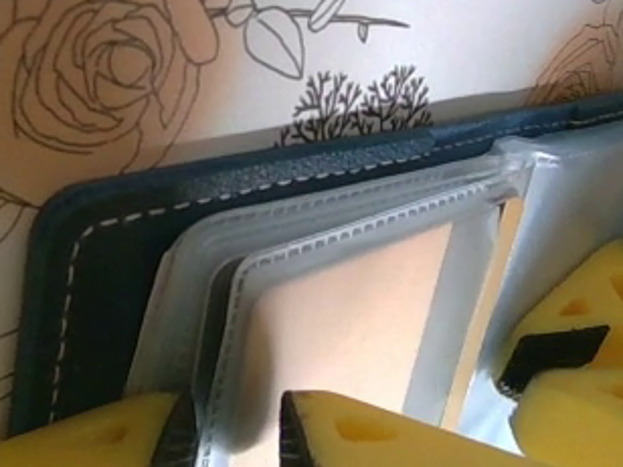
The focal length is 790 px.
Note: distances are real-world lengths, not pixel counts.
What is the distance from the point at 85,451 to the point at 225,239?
0.079 ft

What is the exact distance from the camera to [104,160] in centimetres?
7.2

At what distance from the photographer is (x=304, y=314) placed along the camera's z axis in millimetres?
94

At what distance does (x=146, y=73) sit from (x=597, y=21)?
9.7 centimetres

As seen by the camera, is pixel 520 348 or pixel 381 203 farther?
pixel 520 348

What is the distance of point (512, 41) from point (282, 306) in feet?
0.19

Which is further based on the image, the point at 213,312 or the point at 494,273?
the point at 494,273

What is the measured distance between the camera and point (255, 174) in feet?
0.28

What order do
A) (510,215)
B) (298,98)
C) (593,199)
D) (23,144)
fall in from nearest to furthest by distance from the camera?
(23,144) < (298,98) < (510,215) < (593,199)

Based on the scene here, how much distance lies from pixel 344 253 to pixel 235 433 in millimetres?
25

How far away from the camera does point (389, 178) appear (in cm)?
10.3

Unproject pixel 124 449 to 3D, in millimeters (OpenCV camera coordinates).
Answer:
(-18, 20, 75)

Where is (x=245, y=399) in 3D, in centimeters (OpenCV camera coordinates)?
(-0.8, 1.9, 9.5)

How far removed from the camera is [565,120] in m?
0.14

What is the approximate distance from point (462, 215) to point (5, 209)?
0.07 metres

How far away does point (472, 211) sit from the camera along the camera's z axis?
114mm

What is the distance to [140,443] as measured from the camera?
7.6 centimetres

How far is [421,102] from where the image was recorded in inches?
4.31

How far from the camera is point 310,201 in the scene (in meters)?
0.09

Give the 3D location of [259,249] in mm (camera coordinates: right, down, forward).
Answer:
(-6, 2, 84)

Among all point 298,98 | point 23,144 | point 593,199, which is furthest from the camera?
point 593,199

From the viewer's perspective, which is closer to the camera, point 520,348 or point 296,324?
point 296,324

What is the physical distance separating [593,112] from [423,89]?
0.05 m
